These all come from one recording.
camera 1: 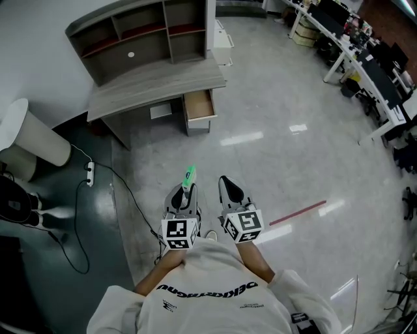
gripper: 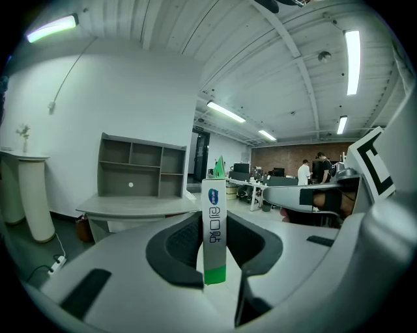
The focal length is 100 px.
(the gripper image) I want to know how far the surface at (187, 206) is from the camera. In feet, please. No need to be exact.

3

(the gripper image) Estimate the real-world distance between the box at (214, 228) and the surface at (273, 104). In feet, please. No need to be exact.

10

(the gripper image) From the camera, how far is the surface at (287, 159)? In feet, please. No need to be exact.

13

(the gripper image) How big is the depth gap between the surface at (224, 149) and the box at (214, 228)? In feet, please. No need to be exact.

16

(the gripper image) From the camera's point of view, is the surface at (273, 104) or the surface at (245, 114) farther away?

surface at (245, 114)

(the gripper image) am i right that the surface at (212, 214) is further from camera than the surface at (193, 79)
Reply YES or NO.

NO

